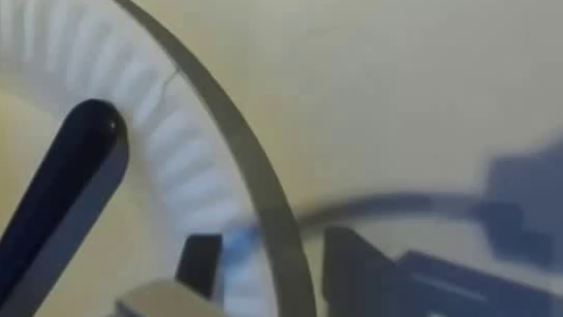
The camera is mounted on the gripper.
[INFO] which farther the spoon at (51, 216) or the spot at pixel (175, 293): the spoon at (51, 216)
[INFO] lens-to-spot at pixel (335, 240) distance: 21.2 centimetres
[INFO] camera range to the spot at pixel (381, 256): 20.9 centimetres
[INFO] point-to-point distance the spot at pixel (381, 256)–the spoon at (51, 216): 9.5 centimetres
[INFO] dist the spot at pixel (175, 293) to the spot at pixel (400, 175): 9.8 centimetres
